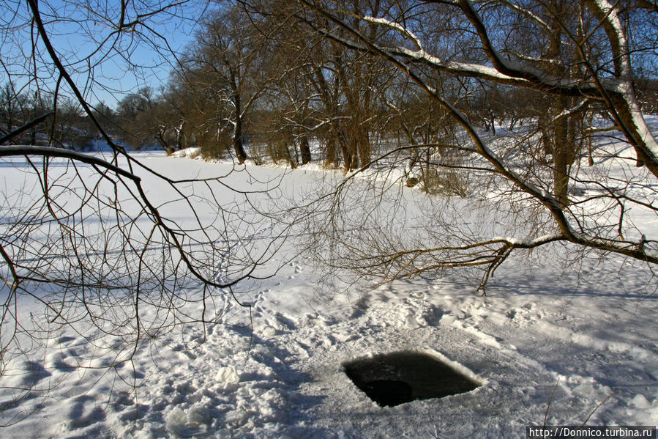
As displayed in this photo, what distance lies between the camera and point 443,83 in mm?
4910

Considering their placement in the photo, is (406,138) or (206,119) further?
(406,138)

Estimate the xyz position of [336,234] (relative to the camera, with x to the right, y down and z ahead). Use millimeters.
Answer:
(90, 188, 5258)

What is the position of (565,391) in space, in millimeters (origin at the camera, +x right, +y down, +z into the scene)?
(2047, 1489, 3719)

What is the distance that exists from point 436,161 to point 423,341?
82.8 inches

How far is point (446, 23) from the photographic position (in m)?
4.55

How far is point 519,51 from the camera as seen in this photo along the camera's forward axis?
16.1 ft

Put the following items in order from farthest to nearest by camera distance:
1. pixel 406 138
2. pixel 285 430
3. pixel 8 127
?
pixel 406 138 → pixel 285 430 → pixel 8 127

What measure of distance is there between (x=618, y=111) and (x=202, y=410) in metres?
4.58

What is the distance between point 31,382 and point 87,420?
849 millimetres

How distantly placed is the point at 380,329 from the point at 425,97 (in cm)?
332

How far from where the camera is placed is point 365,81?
4766 millimetres

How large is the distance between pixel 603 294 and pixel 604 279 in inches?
23.6

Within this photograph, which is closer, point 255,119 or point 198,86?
point 198,86

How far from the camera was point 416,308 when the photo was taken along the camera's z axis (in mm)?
5348

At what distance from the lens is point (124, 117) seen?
2.93 m

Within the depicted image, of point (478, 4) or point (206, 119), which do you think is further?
point (478, 4)

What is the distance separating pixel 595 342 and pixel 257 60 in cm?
467

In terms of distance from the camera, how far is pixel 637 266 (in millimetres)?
6410

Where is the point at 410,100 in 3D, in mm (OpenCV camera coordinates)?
(1138, -1657, 5965)

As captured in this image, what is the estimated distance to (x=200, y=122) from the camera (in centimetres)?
370

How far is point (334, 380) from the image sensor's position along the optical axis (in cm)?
401

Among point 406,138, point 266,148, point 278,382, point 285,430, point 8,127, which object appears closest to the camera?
point 8,127
